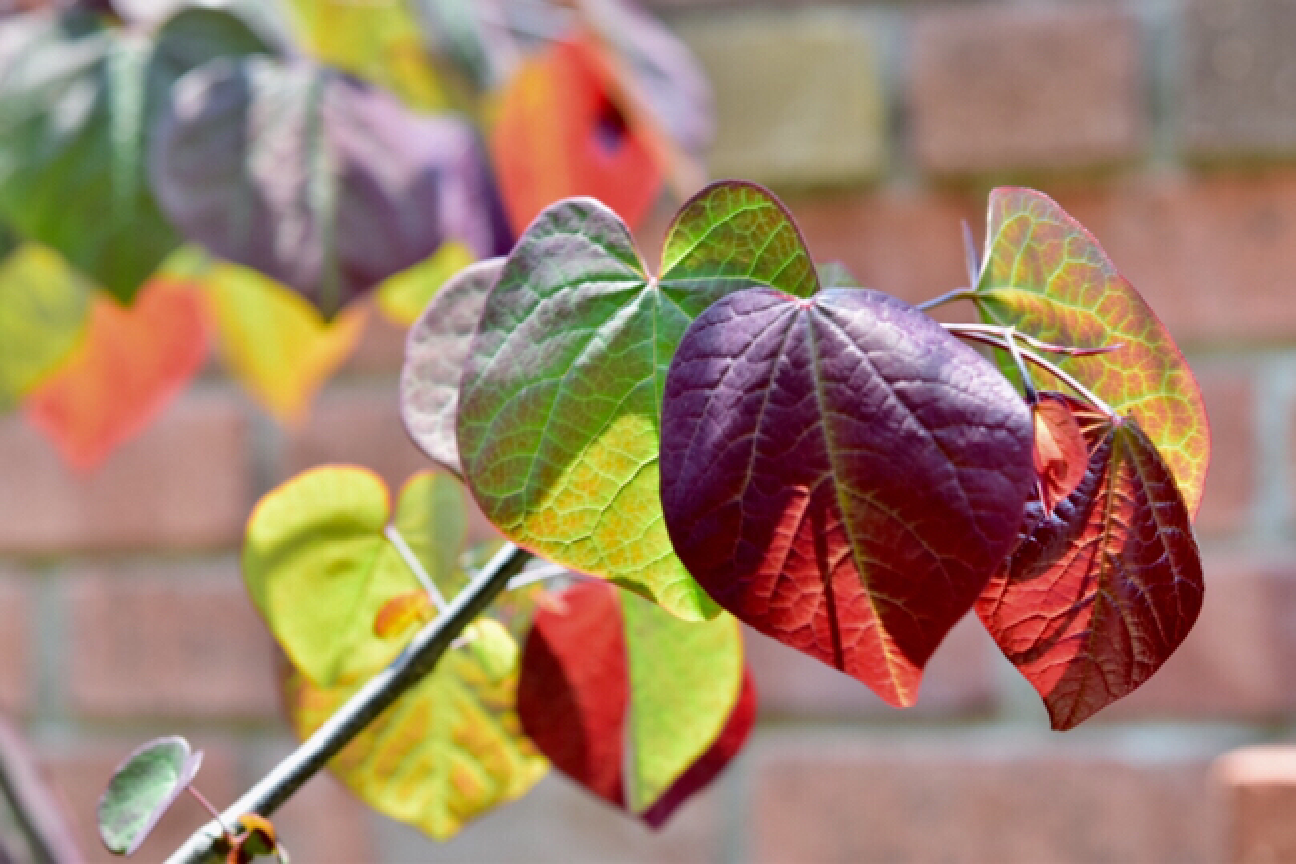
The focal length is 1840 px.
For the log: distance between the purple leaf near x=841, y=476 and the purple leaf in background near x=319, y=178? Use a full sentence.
The purple leaf in background near x=319, y=178 lies at a distance from the purple leaf near x=841, y=476 of about 22.7cm.

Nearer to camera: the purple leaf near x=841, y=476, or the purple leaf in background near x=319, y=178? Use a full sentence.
In this photo, of the purple leaf near x=841, y=476 and the purple leaf in background near x=319, y=178, the one closer to the camera is the purple leaf.

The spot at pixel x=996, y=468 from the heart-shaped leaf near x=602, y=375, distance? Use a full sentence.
Taking depth into account, the spot at pixel x=996, y=468 and the heart-shaped leaf near x=602, y=375 are 7.4cm apart.

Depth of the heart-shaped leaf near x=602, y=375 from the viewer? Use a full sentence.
In camera coordinates, the heart-shaped leaf near x=602, y=375 has a depth of 33.8cm.

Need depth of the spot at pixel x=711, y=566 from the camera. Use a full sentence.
From the lens, the spot at pixel x=711, y=566 is about 31.8cm away.

